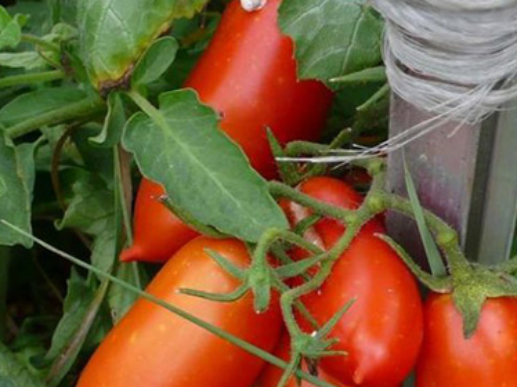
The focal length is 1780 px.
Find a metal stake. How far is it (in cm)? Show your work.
Pixel: (463, 176)
Endpoints: (423, 263), (512, 102)
Apparent span = sqrt((512 - 423)^2 + (263 - 102)^2) = 184 px
Real span ≈ 5.5 cm
Distance = focal length * real span / apparent span = 1780 * 5.5 / 184 = 53.2 cm
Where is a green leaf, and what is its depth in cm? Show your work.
Pixel: (201, 167)
Endpoints: (141, 112), (266, 230)
Apparent span = sqrt((266 - 141)^2 + (230 - 112)^2) = 172 px
Real span ≈ 5.1 cm
Distance = focal length * real span / apparent span = 1780 * 5.1 / 172 = 52.8 cm
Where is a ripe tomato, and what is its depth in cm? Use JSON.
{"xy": [165, 369], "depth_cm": 52.3}
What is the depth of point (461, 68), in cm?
48.9
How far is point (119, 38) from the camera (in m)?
0.545
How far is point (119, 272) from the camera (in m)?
0.616
